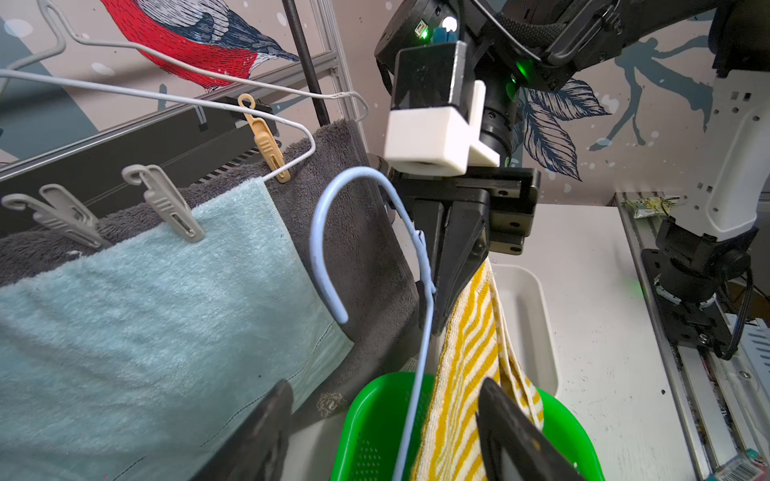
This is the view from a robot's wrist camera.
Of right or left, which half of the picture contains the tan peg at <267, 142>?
Left.
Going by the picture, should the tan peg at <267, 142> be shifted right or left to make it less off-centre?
Right.
